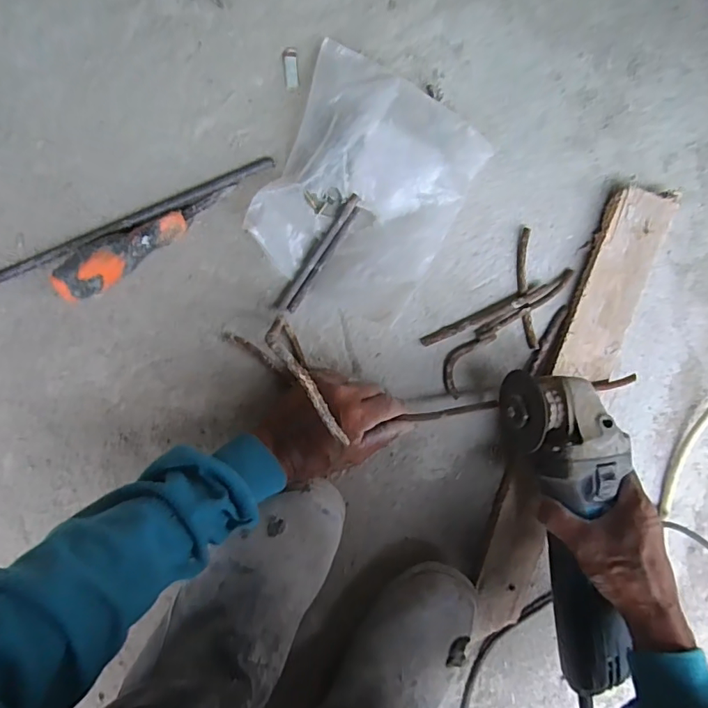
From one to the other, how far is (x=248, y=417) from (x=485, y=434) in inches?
8.89

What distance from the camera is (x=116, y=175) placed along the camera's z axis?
421 mm

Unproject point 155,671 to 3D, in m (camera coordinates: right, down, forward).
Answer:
(-0.157, 0.251, 0.398)

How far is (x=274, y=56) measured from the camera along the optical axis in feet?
1.416

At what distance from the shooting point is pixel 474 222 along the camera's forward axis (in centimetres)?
47.1

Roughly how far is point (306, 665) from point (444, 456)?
240 mm

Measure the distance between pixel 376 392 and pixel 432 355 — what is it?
3.04 inches

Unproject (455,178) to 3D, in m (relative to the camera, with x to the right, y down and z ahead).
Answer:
(0.089, -0.154, 0.441)

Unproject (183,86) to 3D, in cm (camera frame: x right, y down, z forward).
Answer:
(-14.4, -22.6, 42.5)

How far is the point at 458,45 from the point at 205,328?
0.342 metres

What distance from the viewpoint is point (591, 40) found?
47.3cm

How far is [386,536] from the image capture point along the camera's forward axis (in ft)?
1.582

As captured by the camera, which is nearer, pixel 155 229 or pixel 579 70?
pixel 155 229

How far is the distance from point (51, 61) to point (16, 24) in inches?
1.36

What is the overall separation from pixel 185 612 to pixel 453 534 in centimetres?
25.3

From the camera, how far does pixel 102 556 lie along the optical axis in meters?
0.286

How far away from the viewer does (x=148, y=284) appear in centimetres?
43.4

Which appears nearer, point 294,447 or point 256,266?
point 294,447

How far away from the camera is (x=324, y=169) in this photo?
419 millimetres

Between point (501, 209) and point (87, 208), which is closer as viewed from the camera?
point (87, 208)

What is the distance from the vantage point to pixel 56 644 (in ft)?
0.844
